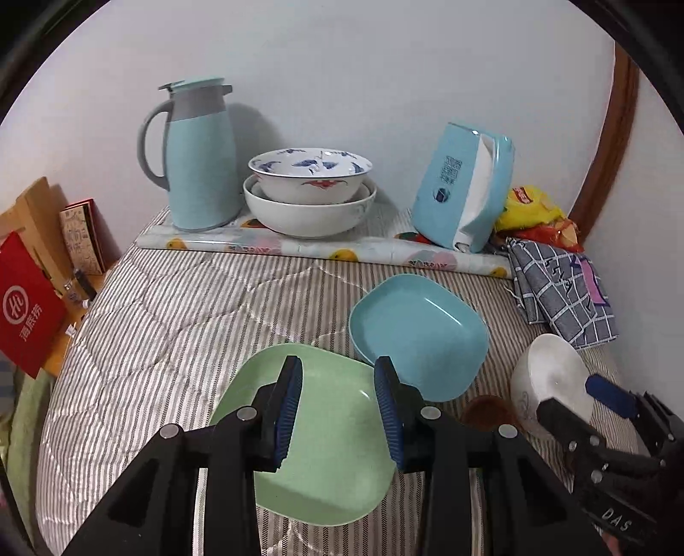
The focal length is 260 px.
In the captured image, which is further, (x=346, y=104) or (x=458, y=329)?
(x=346, y=104)

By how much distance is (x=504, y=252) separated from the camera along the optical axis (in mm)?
372

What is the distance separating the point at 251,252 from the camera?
339 millimetres

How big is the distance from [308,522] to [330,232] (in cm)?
31.7

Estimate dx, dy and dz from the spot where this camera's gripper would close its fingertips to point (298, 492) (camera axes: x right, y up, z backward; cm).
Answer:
(-3.1, -11.6, -3.1)

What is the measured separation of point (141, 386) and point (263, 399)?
0.723 ft

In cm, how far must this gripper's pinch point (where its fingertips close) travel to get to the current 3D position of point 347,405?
10.4

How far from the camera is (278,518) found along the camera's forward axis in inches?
5.89

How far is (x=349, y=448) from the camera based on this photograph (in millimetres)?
192

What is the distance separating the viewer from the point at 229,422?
0.234 feet

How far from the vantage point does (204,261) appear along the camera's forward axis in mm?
334

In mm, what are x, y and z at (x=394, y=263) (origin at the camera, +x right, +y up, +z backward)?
(77, 46, -350)

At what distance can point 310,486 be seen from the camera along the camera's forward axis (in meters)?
0.17

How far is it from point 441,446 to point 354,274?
0.29m

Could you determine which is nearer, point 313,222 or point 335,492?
point 335,492

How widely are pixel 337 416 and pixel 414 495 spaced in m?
0.10

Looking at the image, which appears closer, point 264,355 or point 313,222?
point 264,355

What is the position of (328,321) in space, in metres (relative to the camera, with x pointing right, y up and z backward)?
(-0.010, -0.026, -0.289)

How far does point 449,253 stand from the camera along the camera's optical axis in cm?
35.0

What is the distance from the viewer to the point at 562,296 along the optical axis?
0.27m

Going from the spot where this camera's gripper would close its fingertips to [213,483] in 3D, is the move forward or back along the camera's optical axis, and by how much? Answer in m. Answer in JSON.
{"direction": "back", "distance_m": 0.083}

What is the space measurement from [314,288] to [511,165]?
0.982 ft

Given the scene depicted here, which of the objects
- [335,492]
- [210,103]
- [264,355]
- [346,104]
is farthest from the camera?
[346,104]

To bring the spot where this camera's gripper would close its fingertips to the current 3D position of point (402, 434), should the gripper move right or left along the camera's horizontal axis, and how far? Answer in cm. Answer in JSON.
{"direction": "right", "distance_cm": 2.0}

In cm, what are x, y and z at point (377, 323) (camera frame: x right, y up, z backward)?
(4.3, -2.8, -28.3)

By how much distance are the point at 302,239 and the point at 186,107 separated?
26.2 centimetres

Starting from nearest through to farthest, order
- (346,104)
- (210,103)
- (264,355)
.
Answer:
(264,355)
(210,103)
(346,104)
